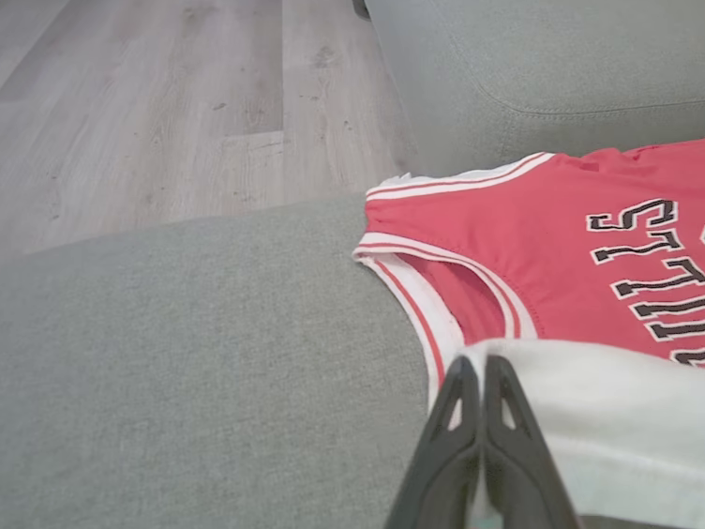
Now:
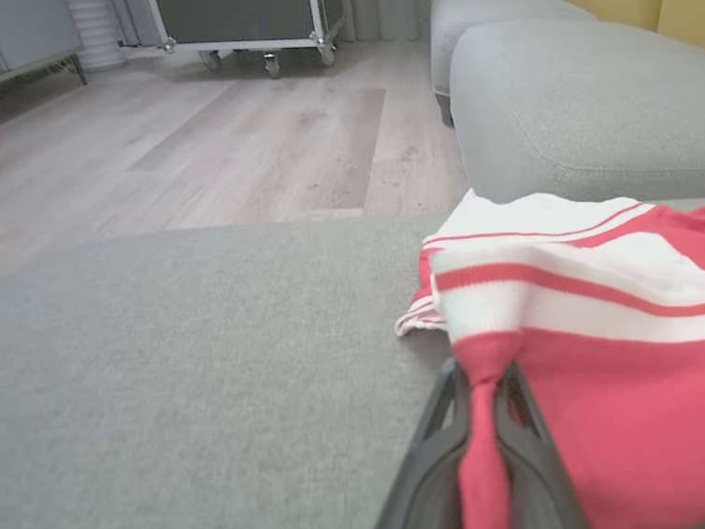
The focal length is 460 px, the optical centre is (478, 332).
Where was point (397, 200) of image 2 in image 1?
[321, 118]
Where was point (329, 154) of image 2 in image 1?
[230, 62]
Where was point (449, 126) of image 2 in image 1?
[364, 17]
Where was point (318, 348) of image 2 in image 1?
[330, 395]
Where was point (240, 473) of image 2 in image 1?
out of view
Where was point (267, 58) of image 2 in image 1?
out of view
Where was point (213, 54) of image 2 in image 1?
out of view
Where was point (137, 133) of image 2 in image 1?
out of view
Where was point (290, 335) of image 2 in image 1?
[298, 383]
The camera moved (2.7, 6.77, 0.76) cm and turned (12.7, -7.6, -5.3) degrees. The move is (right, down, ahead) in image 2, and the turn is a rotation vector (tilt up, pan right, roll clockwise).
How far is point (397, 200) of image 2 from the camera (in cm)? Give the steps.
Same point in image 1: (321, 118)
Lens distortion: small
Corrected for the turn = (321, 118) rotated by (-12.7, 7.6, 5.3) degrees = (409, 227)
Shift in y = 227 − 200 = 27 px
Pixels from centre = 227 − 332 = -105 px
Depth = (focal length × move down − pixels from centre × move ahead) ÷ shift = (460 × 6.77 − (-105) × 0.76) ÷ 27 = (3114.2 − (-79.8)) ÷ 27 = 3194 ÷ 27 = 118.3 cm
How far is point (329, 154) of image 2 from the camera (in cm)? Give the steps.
Same point in image 1: (230, 62)
Lens distortion: too large to triangulate
Estimated depth ≈ 143.1 cm
